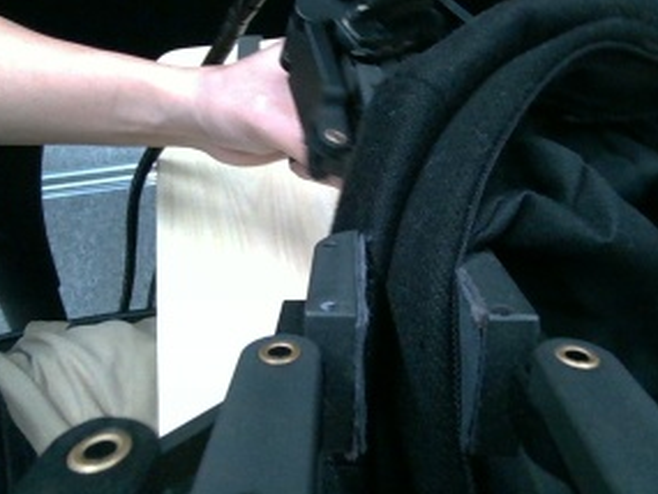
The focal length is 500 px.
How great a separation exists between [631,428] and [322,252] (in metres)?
0.056

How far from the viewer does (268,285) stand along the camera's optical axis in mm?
319

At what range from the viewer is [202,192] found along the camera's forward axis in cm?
36.7

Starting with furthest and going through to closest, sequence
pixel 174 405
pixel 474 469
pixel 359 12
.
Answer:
1. pixel 174 405
2. pixel 359 12
3. pixel 474 469

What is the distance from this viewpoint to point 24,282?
51.0cm

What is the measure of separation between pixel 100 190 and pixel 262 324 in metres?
1.150

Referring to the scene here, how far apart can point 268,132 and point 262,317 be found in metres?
0.118

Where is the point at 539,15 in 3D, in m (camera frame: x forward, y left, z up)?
(0.114, -0.049, 0.054)

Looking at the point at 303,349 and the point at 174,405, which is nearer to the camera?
the point at 303,349

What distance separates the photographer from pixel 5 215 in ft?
1.457

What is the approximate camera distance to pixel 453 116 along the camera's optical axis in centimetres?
10.0

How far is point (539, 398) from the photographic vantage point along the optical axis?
0.211ft

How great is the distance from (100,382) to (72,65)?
8.85 inches

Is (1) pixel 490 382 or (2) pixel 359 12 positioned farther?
(2) pixel 359 12

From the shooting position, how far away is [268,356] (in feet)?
0.226

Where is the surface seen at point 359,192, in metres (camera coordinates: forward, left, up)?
(0.104, -0.006, 0.011)

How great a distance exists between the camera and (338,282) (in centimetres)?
8.3

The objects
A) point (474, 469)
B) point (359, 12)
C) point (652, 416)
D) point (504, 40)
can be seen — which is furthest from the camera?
point (359, 12)

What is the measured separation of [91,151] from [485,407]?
4.895 ft

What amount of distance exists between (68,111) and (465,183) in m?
0.270

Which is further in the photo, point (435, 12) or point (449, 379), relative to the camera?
point (435, 12)

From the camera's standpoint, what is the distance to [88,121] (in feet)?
0.951

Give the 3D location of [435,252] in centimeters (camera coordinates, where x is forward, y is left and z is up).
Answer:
(8.8, -1.9, -0.1)
